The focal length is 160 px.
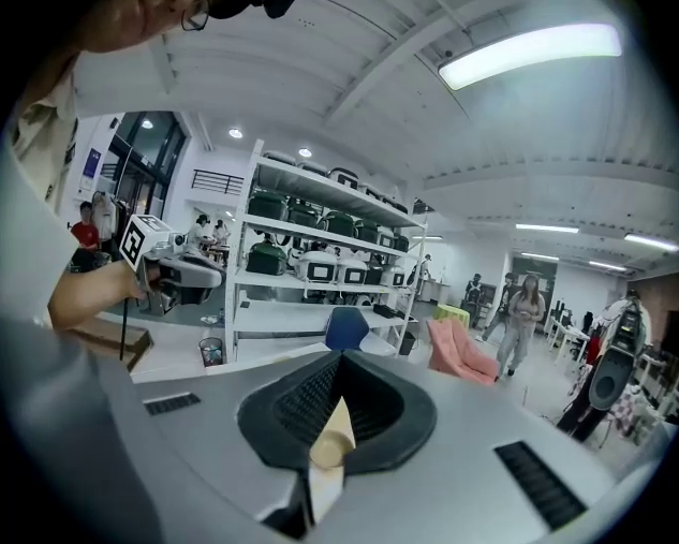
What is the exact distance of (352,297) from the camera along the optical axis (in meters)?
2.675

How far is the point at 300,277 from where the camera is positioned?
1.299 meters

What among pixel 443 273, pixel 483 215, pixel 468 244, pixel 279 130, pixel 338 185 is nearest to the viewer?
pixel 338 185

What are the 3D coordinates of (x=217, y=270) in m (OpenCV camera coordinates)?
(-0.190, -0.001, 0.218)

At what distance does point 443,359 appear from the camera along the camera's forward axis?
1.077 m

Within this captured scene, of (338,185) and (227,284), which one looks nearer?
(227,284)

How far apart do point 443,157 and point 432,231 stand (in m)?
3.831

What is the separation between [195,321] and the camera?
1527 mm

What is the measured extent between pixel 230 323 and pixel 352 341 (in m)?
1.064

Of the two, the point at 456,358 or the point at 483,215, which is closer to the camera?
the point at 456,358

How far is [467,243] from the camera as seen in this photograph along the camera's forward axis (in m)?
4.211

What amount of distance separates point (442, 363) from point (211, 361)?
2105 millimetres

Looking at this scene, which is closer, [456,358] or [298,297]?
[456,358]

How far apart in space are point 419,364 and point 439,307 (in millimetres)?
1128

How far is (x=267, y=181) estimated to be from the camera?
1.294m

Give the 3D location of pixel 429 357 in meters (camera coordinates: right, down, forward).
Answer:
(1.401, 1.349, 2.156)

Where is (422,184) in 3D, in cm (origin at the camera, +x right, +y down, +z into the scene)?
(143.1, -153.4, 241.4)

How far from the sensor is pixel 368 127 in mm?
1553

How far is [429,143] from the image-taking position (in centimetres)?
155.7

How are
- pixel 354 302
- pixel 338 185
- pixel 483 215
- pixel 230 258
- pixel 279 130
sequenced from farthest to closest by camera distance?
pixel 483 215 → pixel 354 302 → pixel 279 130 → pixel 338 185 → pixel 230 258

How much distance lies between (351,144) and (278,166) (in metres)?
1.252

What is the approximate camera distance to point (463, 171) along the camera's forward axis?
5.967 feet

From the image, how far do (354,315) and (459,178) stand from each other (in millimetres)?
2505
